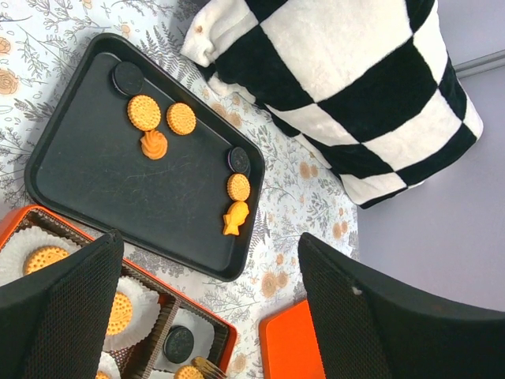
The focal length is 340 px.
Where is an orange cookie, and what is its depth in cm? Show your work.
Pixel: (144, 110)
Opposite edges: (136, 96), (152, 129)
Size in pixels = √((152 − 136)² + (129 − 96)²) = 37 px
True size ≈ 4.8 cm
Distance = focal length × true size ÷ size in pixels = 340 × 4.8 ÷ 37 = 44.1 cm
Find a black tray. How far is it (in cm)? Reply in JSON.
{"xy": [159, 199], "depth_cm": 47.4}
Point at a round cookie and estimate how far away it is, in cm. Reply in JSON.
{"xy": [48, 254], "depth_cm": 35.1}
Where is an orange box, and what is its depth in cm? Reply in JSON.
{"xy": [31, 216], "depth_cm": 34.2}
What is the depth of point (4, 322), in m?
0.065
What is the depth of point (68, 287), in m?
0.092
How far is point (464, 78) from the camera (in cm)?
80.8
